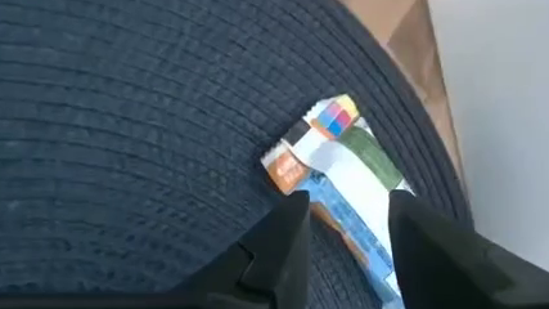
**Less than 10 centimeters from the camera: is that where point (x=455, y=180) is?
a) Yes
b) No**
b

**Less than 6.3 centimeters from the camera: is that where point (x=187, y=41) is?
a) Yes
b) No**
b

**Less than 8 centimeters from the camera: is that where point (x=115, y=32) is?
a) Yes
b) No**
b

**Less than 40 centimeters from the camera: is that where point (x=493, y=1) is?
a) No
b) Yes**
b

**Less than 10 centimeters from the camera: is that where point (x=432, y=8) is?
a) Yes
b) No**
b

